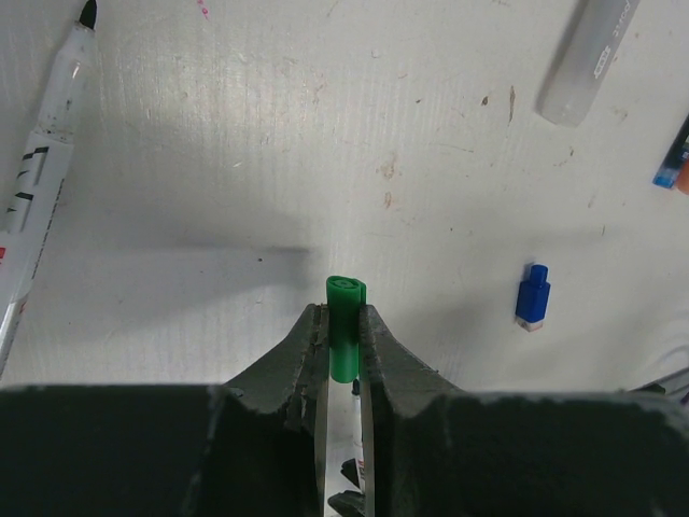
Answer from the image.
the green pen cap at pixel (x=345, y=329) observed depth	14.2 centimeters
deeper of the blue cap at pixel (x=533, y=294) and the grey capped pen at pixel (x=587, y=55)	the blue cap
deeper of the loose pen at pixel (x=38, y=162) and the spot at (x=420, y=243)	the spot at (x=420, y=243)
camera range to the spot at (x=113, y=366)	14.6 centimeters
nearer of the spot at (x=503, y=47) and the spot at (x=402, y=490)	the spot at (x=402, y=490)
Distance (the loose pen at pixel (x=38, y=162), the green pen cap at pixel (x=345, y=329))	9.9 centimeters
